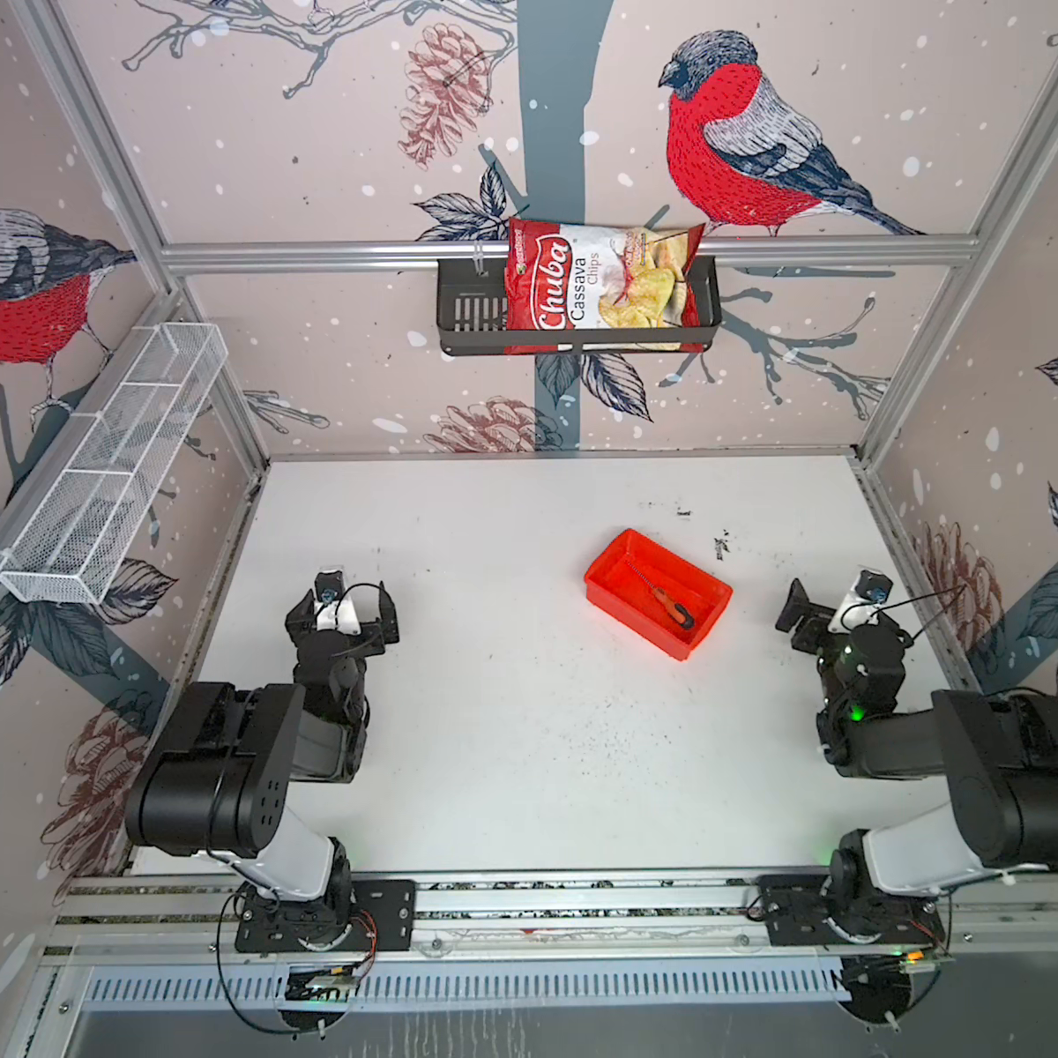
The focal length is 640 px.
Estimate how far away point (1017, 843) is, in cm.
44.1
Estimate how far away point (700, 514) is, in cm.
114.3
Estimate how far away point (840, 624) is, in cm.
79.0
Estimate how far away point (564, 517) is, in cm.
112.7
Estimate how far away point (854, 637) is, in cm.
71.9
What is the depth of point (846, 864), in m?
0.674
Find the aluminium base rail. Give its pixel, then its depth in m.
(498, 919), 0.759 m
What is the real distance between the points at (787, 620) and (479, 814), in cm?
47.9
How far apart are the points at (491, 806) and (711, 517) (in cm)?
61.0
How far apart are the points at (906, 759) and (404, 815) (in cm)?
58.7
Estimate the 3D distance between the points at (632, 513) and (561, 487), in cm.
15.2
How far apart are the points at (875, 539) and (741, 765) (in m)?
0.487
